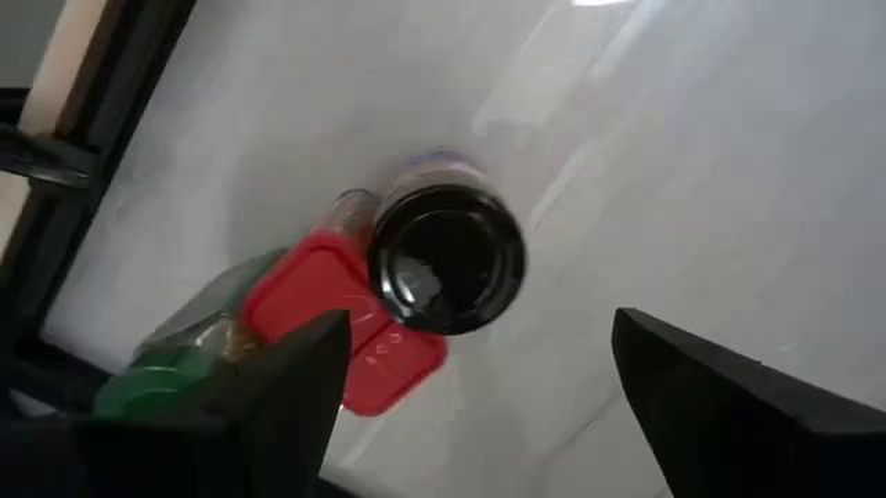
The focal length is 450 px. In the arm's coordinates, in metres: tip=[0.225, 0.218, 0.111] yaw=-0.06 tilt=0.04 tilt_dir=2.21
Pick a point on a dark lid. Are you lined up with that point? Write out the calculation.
Dark lid: at (450, 263)
Spot straight below the gripper: (482, 285)
Gap right in the picture ≈ -0.009 m
Gap up in the picture ≈ 0.007 m
Picture right, in the arm's axes = (cos(yaw), sin(yaw)) = (cos(-0.06), sin(-0.06)) = (0.998, -0.060)
Picture up, in the arm's axes = (-sin(yaw), cos(yaw)) = (0.060, 0.998)
Move = gap right · picture right + gap up · picture up = -0.009 · (0.998, -0.060) + 0.007 · (0.060, 0.998) = (-0.009, 0.008) m
New position = tip + move = (0.225, 0.218) + (-0.009, 0.008) = (0.216, 0.226) m
Distance to move = √((-0.009)² + 0.008²) = 0.012 m
Lined up (within 0.02 m)? 0.012 < 0.02, so yes
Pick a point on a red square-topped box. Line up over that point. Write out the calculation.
Red square-topped box: at (308, 288)
Spot straight below the gripper: (482, 285)
Gap right in the picture ≈ -0.056 m
Gap up in the picture ≈ -0.003 m
Picture right, in the arm's axes = (cos(yaw), sin(yaw)) = (cos(-0.06), sin(-0.06)) = (0.998, -0.060)
Picture up, in the arm's axes = (-sin(yaw), cos(yaw)) = (0.060, 0.998)
Move = gap right · picture right + gap up · picture up = -0.056 · (0.998, -0.060) + (-0.003) · (0.060, 0.998) = (-0.056, 0.000) m
New position = tip + move = (0.225, 0.218) + (-0.056, 0.000) = (0.169, 0.218) m
Distance to move = √((-0.056)² + 0.000²) = 0.056 m
Lined up before the move (within 0.02 m)? 0.056 ≥ 0.02, so no
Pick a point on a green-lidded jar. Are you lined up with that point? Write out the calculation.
Green-lidded jar: at (154, 381)
Spot straight below the gripper: (482, 285)
Gap right in the picture ≈ -0.096 m
Gap up in the picture ≈ -0.022 m
Picture right, in the arm's axes = (cos(yaw), sin(yaw)) = (cos(-0.06), sin(-0.06)) = (0.998, -0.060)
Picture up, in the arm's axes = (-sin(yaw), cos(yaw)) = (0.060, 0.998)
Move = gap right · picture right + gap up · picture up = -0.096 · (0.998, -0.060) + (-0.022) · (0.060, 0.998) = (-0.097, -0.016) m
New position = tip + move = (0.225, 0.218) + (-0.097, -0.016) = (0.128, 0.202) m
Distance to move = √((-0.097)² + (-0.016)²) = 0.098 m
Lined up (within 0.02 m)? 0.098 ≥ 0.02, so no
